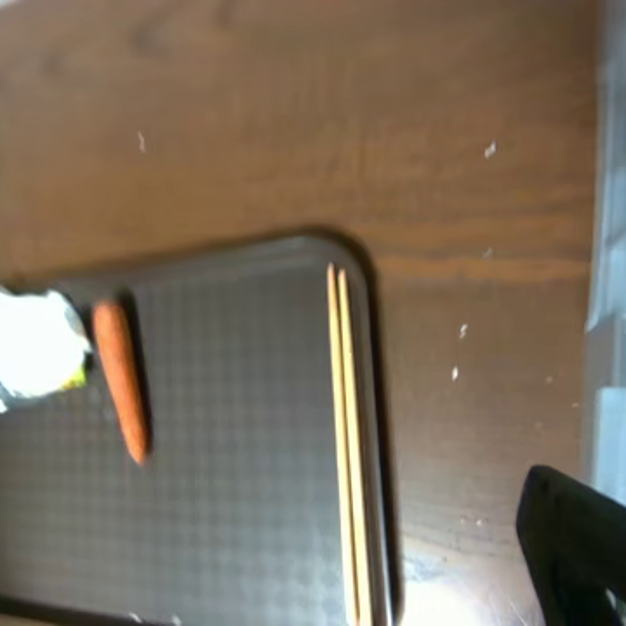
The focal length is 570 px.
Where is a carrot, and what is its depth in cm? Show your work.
Pixel: (108, 315)
Opposite edges: (104, 300), (142, 463)
Apparent span = √((142 - 104)² + (463 - 300)²) = 167 px
True span ≈ 13.6 cm
Depth = focal length × true span / apparent span = 570 × 13.6 / 167 = 46.4 cm
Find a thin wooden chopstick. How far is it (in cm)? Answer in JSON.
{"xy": [332, 286], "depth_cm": 40.4}
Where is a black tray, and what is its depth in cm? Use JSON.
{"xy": [190, 539], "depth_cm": 43.6}
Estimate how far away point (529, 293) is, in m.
0.350
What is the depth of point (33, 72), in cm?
59.1
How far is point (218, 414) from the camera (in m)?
0.438
